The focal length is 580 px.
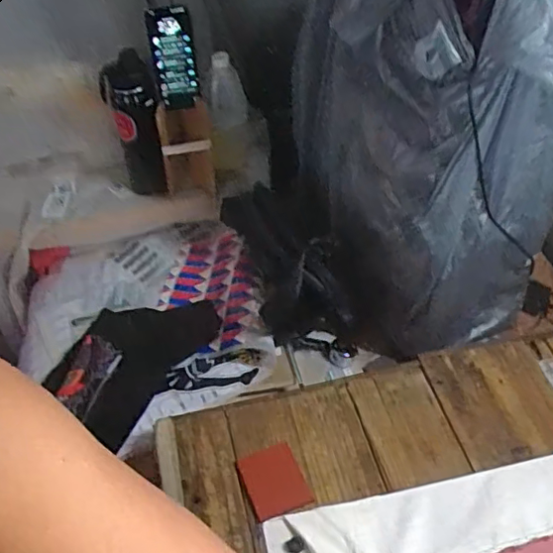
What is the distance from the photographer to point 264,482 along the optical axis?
2.526 ft

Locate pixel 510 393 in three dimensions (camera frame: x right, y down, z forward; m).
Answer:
(0.356, 0.178, 0.879)

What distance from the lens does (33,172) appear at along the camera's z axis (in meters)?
1.17

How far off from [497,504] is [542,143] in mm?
454

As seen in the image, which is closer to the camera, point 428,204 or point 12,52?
point 428,204

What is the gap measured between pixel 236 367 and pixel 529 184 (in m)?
0.54

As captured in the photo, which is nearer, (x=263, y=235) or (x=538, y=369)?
(x=538, y=369)

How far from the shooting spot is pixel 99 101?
1061 mm

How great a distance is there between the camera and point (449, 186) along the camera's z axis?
752 millimetres

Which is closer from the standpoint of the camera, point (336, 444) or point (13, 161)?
point (336, 444)

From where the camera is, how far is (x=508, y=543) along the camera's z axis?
0.55 metres

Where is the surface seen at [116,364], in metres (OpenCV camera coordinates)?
(-0.276, 0.151, 0.999)

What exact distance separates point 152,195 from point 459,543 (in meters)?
0.87

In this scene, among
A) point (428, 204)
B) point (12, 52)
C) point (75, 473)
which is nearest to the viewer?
point (75, 473)

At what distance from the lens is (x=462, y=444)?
0.81 metres

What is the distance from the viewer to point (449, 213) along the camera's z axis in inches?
30.48

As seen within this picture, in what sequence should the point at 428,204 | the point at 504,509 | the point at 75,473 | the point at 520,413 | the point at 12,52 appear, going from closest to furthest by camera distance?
1. the point at 75,473
2. the point at 504,509
3. the point at 428,204
4. the point at 520,413
5. the point at 12,52

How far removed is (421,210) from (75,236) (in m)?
0.73

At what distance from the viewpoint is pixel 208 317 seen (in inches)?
41.64

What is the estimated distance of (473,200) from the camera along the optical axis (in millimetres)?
764

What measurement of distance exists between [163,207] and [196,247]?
0.11 metres

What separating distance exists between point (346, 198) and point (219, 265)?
312 mm

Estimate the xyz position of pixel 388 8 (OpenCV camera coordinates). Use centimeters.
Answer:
(14.0, -33.4, 72.1)
